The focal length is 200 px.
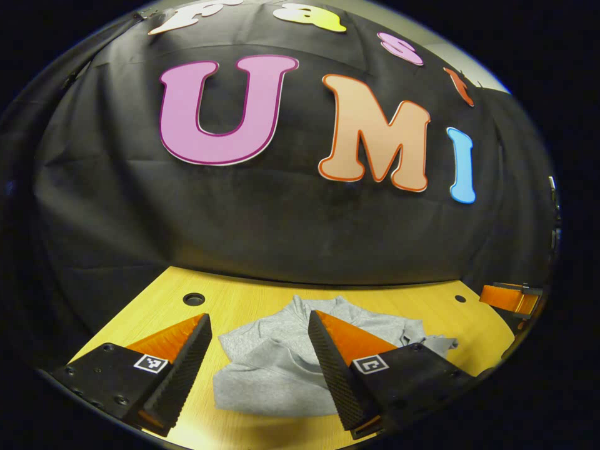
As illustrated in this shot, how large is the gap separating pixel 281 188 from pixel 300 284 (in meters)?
0.29

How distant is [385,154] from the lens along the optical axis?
406 mm

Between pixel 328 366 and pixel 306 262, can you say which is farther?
pixel 306 262

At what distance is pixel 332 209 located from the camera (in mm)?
440

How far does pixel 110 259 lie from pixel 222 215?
0.36 m

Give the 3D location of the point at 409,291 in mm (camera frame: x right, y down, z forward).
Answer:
(344, 220, 513)

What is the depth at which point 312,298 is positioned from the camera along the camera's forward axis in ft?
1.53

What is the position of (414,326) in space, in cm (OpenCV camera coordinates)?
(27.3, 24.9, 34.1)

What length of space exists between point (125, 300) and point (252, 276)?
0.41 m

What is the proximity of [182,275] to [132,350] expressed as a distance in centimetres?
45.0

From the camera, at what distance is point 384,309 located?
43.3 centimetres

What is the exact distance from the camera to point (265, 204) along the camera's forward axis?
0.42m

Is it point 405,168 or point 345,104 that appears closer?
point 345,104

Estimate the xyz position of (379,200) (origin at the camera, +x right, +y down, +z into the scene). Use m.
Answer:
(0.189, -0.065, 0.442)

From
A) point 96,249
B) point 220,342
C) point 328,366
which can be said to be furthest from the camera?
point 96,249

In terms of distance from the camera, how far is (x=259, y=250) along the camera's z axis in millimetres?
459

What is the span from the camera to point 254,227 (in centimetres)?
43.7

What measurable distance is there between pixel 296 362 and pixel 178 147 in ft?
1.70

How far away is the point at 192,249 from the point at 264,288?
213mm

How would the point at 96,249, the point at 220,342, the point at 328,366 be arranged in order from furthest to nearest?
the point at 96,249
the point at 220,342
the point at 328,366

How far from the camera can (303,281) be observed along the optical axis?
1.651 feet

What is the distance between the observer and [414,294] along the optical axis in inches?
19.61

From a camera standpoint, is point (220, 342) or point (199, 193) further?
point (199, 193)
